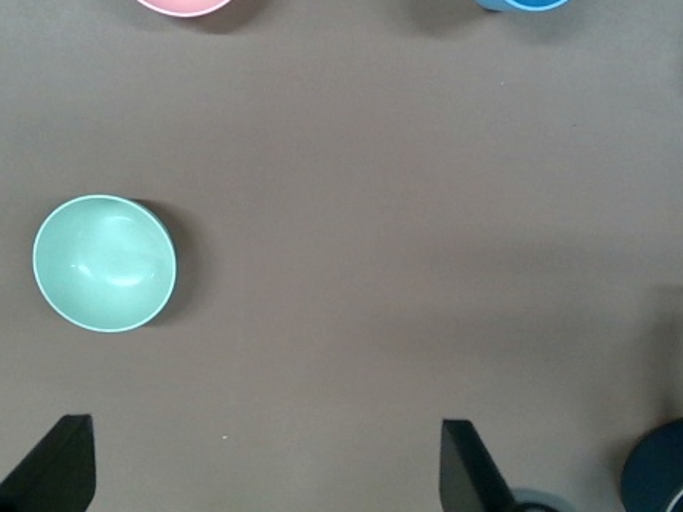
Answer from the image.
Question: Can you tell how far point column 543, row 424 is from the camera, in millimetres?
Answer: The depth is 674 mm.

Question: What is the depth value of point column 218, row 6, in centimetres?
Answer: 49.5 cm from the camera.

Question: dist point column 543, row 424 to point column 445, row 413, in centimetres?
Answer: I'd say 11.0 cm.

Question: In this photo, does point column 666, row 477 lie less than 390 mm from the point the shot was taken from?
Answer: No

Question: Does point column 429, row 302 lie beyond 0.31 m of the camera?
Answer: Yes

